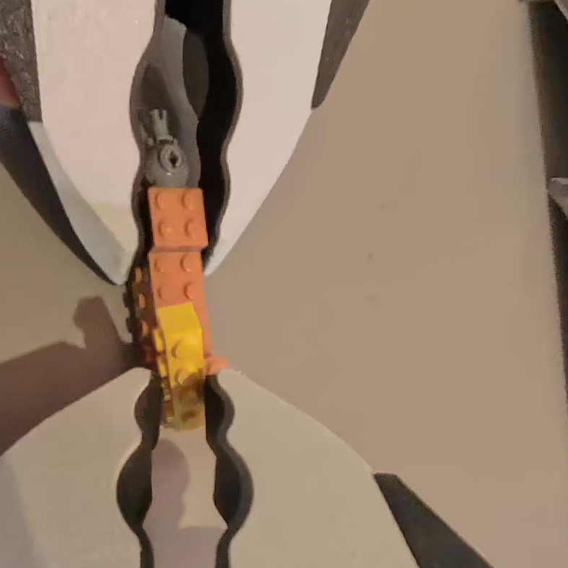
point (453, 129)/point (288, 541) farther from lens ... Point (453, 129)
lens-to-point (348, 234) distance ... 23.7 centimetres
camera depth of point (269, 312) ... 21.3 centimetres
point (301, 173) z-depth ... 23.1 centimetres
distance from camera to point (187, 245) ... 16.7 centimetres
